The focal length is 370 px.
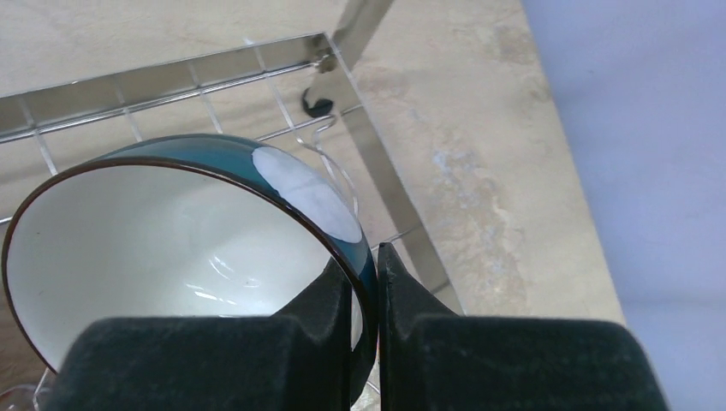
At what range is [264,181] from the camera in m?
0.101

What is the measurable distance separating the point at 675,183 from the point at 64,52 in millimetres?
467

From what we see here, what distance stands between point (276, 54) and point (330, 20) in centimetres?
11.3

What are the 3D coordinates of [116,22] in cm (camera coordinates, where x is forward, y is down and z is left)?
(23.8, -12.2, 16.4)

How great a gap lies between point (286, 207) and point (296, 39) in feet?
0.464

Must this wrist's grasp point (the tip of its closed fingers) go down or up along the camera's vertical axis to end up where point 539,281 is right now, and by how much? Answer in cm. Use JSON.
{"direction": "down", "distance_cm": 4.5}

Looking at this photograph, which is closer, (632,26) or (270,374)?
(270,374)

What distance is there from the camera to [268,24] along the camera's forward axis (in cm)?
27.7

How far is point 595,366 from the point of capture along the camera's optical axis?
1.25 inches

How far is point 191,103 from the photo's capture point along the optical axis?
0.245 m

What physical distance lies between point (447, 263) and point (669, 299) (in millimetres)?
226

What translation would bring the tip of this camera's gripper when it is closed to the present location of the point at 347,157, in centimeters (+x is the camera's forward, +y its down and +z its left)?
(13.0, -5.6, 1.6)

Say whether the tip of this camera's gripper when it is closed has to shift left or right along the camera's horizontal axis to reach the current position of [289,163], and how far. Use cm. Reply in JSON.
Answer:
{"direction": "left", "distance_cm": 2.3}

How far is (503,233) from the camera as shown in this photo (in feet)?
1.045

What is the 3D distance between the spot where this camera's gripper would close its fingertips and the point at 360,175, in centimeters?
13.7

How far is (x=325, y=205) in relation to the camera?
0.366 feet

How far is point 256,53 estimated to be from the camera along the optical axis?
0.199 meters

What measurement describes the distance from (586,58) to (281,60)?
1.034 ft

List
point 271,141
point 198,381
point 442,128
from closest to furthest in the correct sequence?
point 198,381, point 271,141, point 442,128

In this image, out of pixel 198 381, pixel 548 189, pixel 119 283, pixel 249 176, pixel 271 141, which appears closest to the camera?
pixel 198 381

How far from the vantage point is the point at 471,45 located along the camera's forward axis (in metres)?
0.348

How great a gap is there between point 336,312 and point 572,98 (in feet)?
1.326

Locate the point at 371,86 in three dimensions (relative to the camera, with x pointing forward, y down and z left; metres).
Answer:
(0.299, -0.101, -0.001)

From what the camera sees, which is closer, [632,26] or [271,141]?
[271,141]

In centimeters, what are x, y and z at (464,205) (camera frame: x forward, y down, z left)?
(30.9, -0.6, -7.8)

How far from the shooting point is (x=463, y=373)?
0.103 feet

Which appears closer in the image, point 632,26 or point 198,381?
point 198,381
